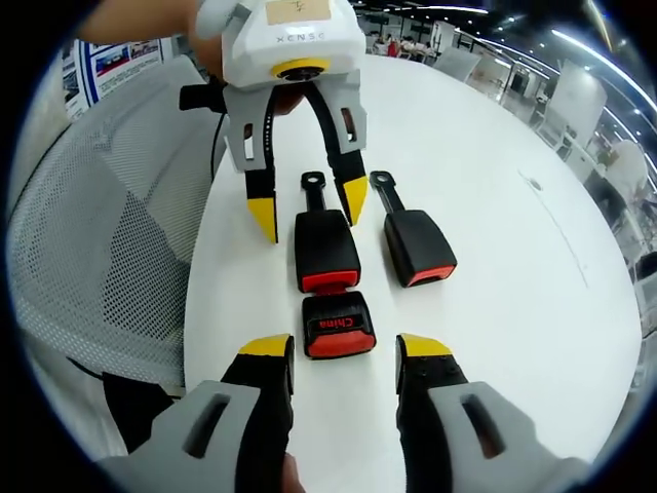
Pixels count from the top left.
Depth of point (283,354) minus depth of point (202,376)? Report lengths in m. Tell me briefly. -0.050 m.
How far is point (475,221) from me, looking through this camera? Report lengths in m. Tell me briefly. 0.260 m, roughly.
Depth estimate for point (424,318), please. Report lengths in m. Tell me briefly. Estimated at 0.184 m.
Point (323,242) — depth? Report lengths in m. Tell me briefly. Estimated at 0.184 m.
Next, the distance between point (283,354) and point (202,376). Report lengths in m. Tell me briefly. About 0.121 m, straight-line.
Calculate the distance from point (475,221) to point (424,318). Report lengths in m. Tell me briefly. About 0.173 m.
